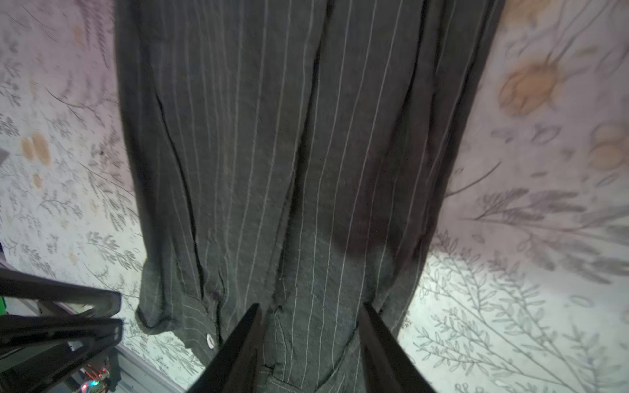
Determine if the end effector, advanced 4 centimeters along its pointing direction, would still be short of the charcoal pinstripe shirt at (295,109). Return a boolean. True
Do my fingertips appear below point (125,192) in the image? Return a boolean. True.
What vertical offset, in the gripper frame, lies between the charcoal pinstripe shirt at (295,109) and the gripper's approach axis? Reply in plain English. Measured in the wrist cam image, the charcoal pinstripe shirt at (295,109)'s vertical distance from the end effector's aim line is 7.1 centimeters up.
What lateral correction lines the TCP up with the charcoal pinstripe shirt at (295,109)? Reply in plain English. The sideways correction needed to align the end effector with the charcoal pinstripe shirt at (295,109) is 0.6 centimeters to the left.
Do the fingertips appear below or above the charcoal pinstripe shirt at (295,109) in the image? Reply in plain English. In the image, the fingertips are below the charcoal pinstripe shirt at (295,109).
